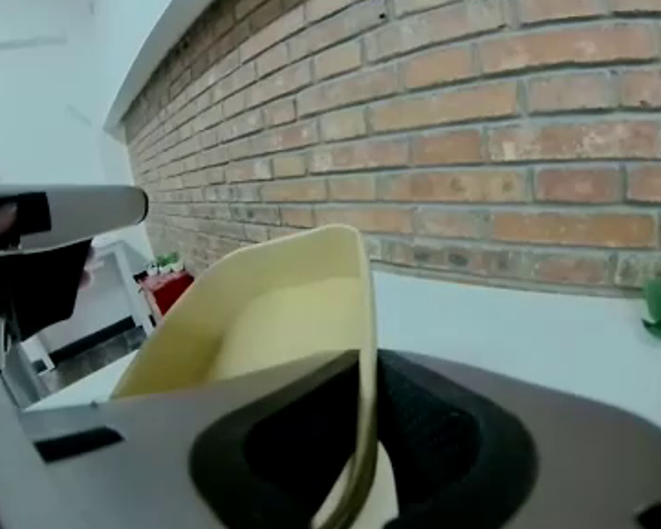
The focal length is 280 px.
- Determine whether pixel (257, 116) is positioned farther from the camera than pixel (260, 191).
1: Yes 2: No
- 2: No
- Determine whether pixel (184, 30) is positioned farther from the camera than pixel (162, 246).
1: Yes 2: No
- 2: No
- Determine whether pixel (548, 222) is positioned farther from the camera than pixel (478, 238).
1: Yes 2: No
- 2: No
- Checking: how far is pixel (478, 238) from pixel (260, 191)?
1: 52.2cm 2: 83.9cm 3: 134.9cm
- 1: 52.2cm
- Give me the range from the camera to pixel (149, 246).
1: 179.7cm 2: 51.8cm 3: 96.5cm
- 1: 179.7cm
